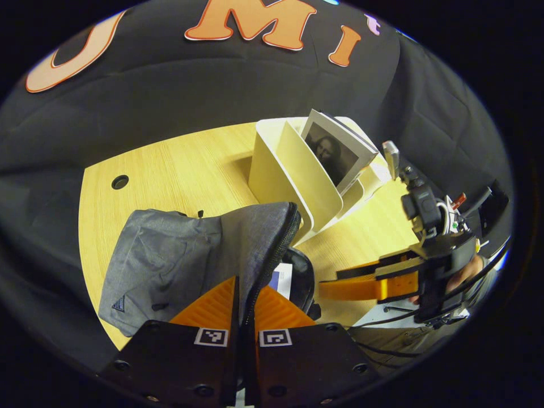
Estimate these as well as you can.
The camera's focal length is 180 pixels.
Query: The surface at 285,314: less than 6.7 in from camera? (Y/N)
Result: Y.
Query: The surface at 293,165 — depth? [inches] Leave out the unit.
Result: 15.8
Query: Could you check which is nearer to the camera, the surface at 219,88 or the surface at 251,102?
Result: surface at 219,88
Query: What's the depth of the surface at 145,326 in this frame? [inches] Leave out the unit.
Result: 2.0
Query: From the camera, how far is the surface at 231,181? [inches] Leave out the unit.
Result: 18.1
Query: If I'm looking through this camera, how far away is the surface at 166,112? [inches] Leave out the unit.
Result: 15.8
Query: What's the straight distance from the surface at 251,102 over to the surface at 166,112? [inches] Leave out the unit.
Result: 11.8
